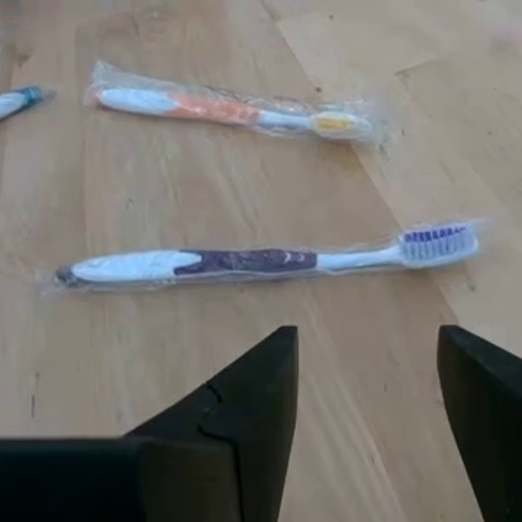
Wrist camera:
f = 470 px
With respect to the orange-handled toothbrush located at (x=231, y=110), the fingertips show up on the right side of the frame.
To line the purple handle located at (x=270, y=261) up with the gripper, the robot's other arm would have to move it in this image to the right.
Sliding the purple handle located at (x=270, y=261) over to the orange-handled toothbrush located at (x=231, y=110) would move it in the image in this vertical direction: up.
